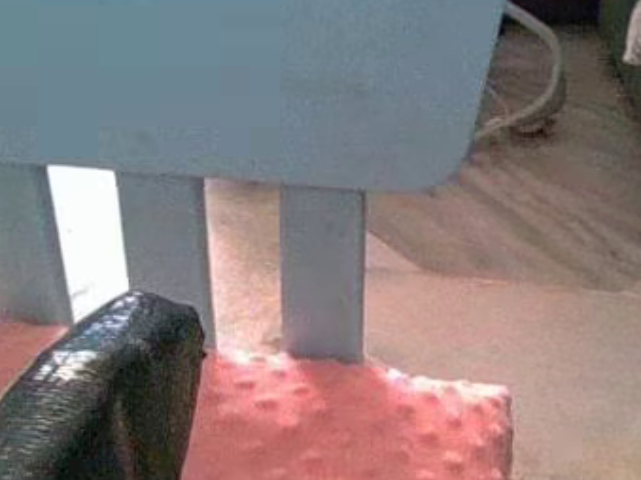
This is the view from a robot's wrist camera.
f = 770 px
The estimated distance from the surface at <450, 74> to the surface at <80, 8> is 0.184 meters.
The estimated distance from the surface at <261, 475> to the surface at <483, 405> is 0.132 meters.
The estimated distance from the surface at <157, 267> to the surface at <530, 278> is 0.677 meters.
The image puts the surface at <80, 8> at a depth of 0.390 meters.
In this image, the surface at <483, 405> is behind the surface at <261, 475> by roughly 0.055 meters.
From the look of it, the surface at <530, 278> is 1.012 meters from the camera.
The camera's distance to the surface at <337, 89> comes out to 0.380 meters.
